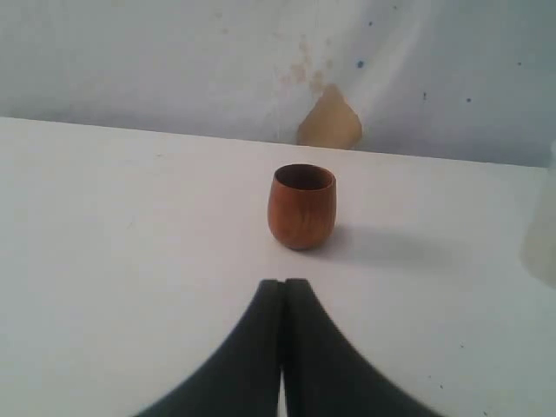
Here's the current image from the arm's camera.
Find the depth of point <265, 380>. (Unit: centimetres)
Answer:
6.9 cm
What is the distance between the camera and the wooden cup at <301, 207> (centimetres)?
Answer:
42.2 cm
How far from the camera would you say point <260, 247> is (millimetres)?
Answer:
462 mm
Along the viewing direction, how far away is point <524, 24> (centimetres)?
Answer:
63.1 cm
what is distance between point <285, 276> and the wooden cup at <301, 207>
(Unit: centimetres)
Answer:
7.0 cm
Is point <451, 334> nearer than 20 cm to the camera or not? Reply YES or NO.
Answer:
NO
